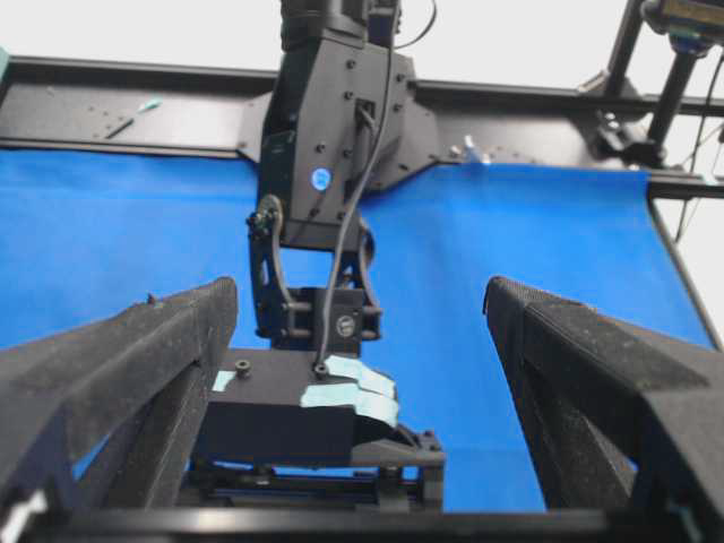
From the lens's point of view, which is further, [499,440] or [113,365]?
[499,440]

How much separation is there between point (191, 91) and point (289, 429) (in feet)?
1.900

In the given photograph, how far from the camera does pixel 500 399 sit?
1.630 feet

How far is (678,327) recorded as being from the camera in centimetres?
55.7

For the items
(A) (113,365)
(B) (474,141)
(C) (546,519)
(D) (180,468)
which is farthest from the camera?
(B) (474,141)

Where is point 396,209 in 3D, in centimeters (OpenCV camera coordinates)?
(4.2, -5.1, 64.3)

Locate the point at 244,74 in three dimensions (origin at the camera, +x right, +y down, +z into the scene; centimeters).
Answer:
(-11.4, -21.1, 78.7)

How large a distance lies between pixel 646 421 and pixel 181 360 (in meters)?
0.080

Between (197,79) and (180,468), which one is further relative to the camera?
(197,79)

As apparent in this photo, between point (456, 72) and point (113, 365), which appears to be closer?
point (113, 365)

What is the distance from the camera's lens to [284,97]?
354 mm

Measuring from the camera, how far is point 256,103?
721mm

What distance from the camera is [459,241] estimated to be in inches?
24.32

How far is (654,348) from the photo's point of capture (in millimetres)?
109

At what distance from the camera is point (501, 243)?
62.0 cm

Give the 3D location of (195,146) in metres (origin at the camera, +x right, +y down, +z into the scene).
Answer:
(-0.145, -0.114, 0.679)

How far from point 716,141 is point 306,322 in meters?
0.625

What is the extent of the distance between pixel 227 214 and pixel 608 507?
0.535 m

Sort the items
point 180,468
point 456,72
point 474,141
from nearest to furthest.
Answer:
point 180,468 < point 474,141 < point 456,72

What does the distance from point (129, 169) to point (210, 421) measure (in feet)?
1.398

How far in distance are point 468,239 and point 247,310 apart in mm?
204

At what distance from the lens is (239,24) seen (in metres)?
0.910

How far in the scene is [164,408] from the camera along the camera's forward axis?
137mm
